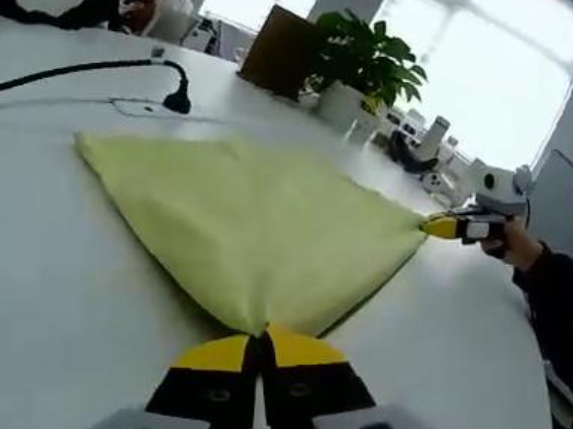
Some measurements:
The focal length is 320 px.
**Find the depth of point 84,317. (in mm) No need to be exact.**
The depth is 111 mm.

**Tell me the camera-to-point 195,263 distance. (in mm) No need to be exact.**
Point 195,263 sits about 161 mm away.

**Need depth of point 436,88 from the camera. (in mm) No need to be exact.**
Depth: 2139 mm.

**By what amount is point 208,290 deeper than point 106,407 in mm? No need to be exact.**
My estimate is 63 mm.

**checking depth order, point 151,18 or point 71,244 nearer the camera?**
Going with point 71,244.

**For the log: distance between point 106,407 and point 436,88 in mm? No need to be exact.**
~2626 mm

